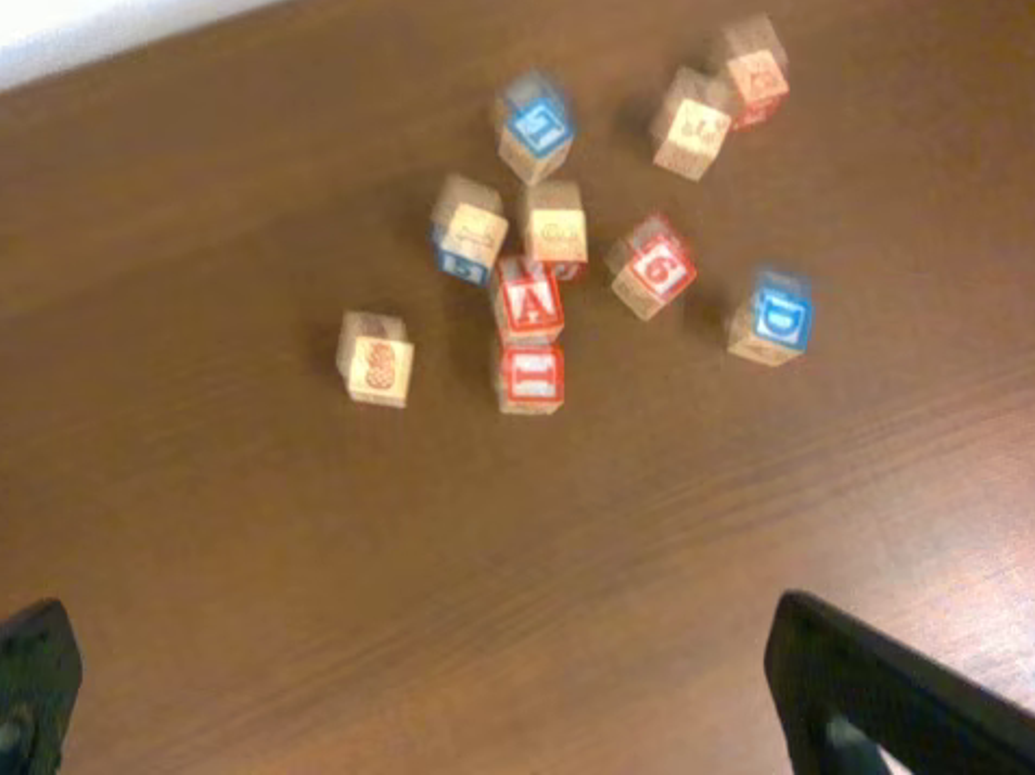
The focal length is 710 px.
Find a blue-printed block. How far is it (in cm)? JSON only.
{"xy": [784, 311], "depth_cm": 38.5}
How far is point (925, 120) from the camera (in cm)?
45.3
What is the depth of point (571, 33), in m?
0.465
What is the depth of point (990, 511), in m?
0.391
